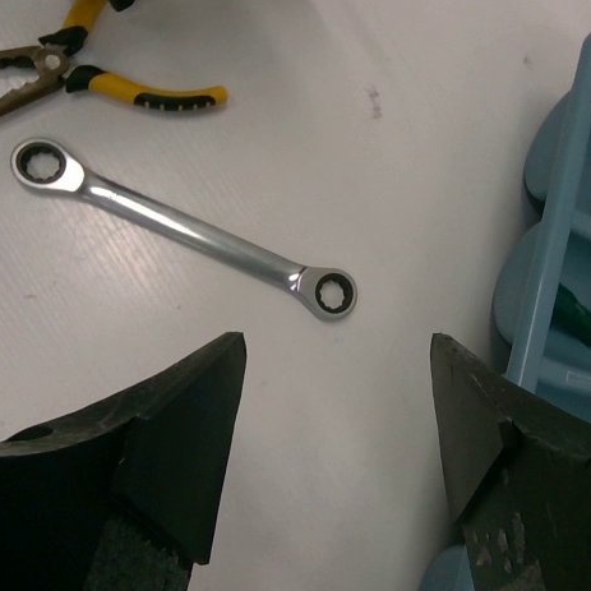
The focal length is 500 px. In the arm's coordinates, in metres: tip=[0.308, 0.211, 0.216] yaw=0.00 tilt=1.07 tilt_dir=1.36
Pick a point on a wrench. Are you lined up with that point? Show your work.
Wrench: at (75, 181)
Where the gripper would land, going straight down: (239, 354)
Error right in the picture ≈ -0.105 m
Error up in the picture ≈ 0.104 m
Picture right, in the arm's axes = (cos(yaw), sin(yaw)) = (cos(0.00), sin(0.00)) = (1.000, 0.000)
Picture up, in the arm's axes = (-sin(yaw), cos(yaw)) = (0.000, 1.000)
Move = error right × picture right + error up × picture up = -0.105 × (1.000, 0.000) + 0.104 × (0.000, 1.000) = (-0.105, 0.104) m
Goal = tip + move = (0.308, 0.211) + (-0.105, 0.104) = (0.203, 0.315) m
Distance to move = √((-0.105)² + 0.104²) = 0.148 m
Lined up (within 0.02 m)? 0.148 ≥ 0.02, so no
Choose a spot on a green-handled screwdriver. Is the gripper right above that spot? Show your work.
Green-handled screwdriver: at (571, 315)
Where the gripper would land, going straight down: (239, 354)
Error right in the picture ≈ 0.260 m
Error up in the picture ≈ 0.032 m
Picture right, in the arm's axes = (cos(yaw), sin(yaw)) = (cos(0.00), sin(0.00)) = (1.000, 0.000)
Picture up, in the arm's axes = (-sin(yaw), cos(yaw)) = (0.000, 1.000)
Move = error right × picture right + error up × picture up = 0.260 × (1.000, 0.000) + 0.032 × (0.000, 1.000) = (0.260, 0.032) m
Goal = tip + move = (0.308, 0.211) + (0.260, 0.032) = (0.568, 0.243) m
Distance to move = √(0.260² + 0.032²) = 0.262 m
Lined up (within 0.02 m)? 0.262 ≥ 0.02, so no
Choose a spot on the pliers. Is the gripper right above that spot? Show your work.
Pliers: at (50, 58)
Where the gripper would land, going straight down: (239, 354)
Error right in the picture ≈ -0.125 m
Error up in the picture ≈ 0.179 m
Picture right, in the arm's axes = (cos(yaw), sin(yaw)) = (cos(0.00), sin(0.00)) = (1.000, 0.000)
Picture up, in the arm's axes = (-sin(yaw), cos(yaw)) = (0.000, 1.000)
Move = error right × picture right + error up × picture up = -0.125 × (1.000, 0.000) + 0.179 × (0.000, 1.000) = (-0.125, 0.179) m
Goal = tip + move = (0.308, 0.211) + (-0.125, 0.179) = (0.183, 0.390) m
Distance to move = √((-0.125)² + 0.179²) = 0.218 m
Lined up (within 0.02 m)? 0.218 ≥ 0.02, so no
